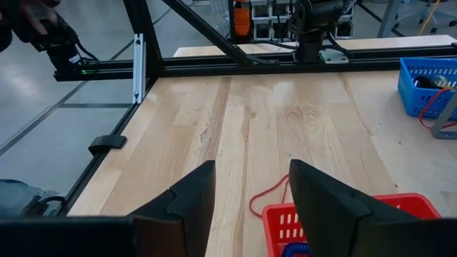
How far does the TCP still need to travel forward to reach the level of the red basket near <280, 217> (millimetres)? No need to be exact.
85

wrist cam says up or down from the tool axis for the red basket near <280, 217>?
down

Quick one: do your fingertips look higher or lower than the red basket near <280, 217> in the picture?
higher

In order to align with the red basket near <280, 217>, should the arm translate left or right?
right

